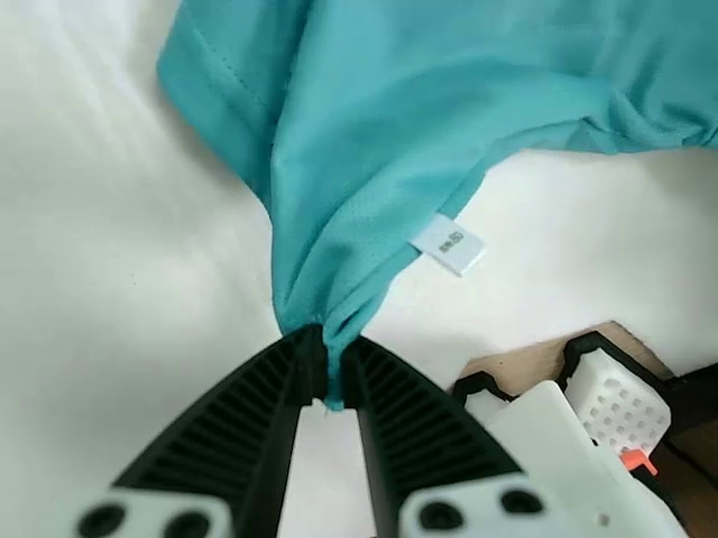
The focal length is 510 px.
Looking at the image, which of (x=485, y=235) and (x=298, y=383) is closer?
(x=298, y=383)

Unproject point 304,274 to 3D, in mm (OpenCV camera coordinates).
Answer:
(-11, 3, 135)

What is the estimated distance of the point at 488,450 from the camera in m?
0.09

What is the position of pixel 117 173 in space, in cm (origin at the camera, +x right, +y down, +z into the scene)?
(-7.2, -2.8, 16.0)

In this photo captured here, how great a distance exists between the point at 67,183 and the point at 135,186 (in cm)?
2.0

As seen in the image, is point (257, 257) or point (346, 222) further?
point (257, 257)

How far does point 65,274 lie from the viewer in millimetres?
176

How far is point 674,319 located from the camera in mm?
234

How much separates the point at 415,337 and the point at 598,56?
12.2 centimetres

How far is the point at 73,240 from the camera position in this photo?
0.557ft

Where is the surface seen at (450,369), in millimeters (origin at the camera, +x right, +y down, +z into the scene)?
(46, 48, 230)

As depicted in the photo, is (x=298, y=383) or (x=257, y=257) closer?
(x=298, y=383)

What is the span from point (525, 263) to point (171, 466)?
15.9 cm

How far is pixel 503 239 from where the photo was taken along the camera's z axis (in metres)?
0.20

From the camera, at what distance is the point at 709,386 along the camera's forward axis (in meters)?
0.26

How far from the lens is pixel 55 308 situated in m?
0.18

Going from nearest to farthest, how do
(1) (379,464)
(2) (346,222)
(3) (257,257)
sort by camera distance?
(1) (379,464) < (2) (346,222) < (3) (257,257)

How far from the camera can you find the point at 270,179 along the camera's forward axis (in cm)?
13.7

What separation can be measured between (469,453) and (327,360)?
49 millimetres

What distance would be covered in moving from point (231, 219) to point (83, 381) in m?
0.09

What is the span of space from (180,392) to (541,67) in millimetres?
181

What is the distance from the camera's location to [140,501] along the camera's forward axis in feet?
0.24

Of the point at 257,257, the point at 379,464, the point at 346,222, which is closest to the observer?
the point at 379,464
